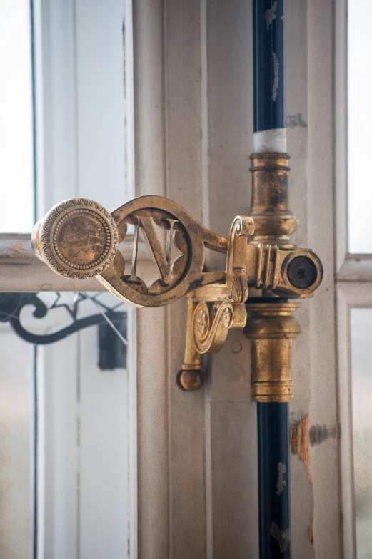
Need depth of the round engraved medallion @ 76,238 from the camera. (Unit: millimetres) 516 millimetres.
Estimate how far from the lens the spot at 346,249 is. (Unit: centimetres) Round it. Its depth is about 67 centimetres.
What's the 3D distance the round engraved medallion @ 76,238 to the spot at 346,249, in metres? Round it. roughly 0.23 metres
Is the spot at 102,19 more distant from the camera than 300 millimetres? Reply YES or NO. YES
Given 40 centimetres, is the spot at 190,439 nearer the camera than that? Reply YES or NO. NO
